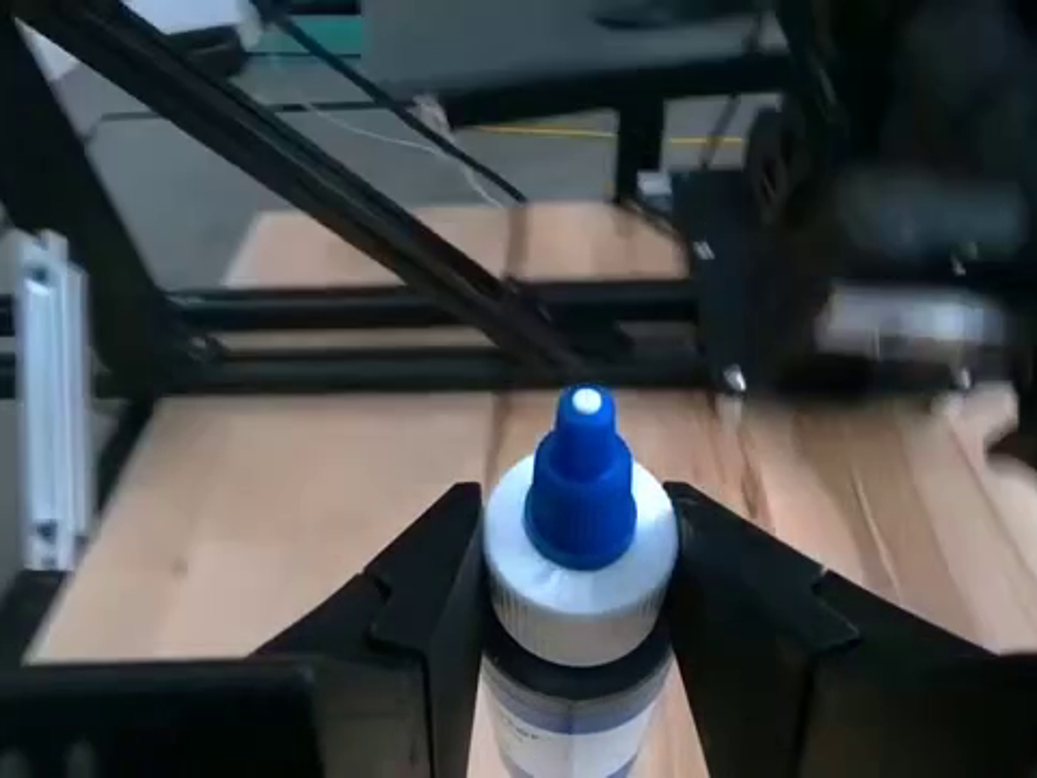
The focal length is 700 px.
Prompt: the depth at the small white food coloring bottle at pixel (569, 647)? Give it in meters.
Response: About 0.092 meters from the camera.

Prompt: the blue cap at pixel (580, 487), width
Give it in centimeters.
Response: It measures about 1.2 centimeters.

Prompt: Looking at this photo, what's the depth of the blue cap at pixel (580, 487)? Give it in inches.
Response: 3.3 inches from the camera.

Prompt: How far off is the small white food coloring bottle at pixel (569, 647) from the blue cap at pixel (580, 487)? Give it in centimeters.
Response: Straight line: 2.4 centimeters.

